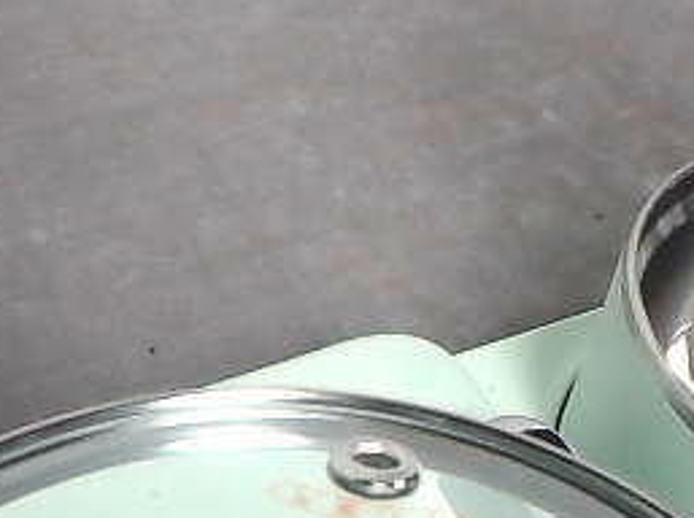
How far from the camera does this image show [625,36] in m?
0.687

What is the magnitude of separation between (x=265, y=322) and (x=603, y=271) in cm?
15.8

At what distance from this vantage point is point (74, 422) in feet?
0.600

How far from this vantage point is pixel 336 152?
593mm

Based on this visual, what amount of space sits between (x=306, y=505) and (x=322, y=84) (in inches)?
18.14

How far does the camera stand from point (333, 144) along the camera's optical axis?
0.596 metres

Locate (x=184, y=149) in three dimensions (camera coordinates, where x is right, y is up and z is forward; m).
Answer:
(-0.076, 0.051, 0.582)

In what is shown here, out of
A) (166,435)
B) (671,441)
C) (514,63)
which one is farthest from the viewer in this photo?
(514,63)

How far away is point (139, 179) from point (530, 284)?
0.183 m

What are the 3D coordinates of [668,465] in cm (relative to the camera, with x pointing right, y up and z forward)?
(8.9, -5.8, 34.1)

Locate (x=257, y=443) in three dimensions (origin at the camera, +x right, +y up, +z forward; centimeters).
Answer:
(-1.4, -2.9, 18.9)

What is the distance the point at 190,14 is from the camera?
655 millimetres

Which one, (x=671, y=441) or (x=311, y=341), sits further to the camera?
(x=311, y=341)

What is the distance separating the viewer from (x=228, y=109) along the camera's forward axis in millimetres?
606

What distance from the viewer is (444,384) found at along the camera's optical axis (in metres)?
0.388

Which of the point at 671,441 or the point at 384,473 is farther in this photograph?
the point at 671,441

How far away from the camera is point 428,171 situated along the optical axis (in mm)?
592

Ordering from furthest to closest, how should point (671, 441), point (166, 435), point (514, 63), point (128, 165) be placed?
point (514, 63)
point (128, 165)
point (671, 441)
point (166, 435)

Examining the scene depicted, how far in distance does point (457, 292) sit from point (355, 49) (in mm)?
172

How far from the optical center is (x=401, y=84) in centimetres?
63.5

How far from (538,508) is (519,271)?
37.1 centimetres

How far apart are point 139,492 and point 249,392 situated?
0.081 ft

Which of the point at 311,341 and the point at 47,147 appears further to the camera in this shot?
the point at 47,147
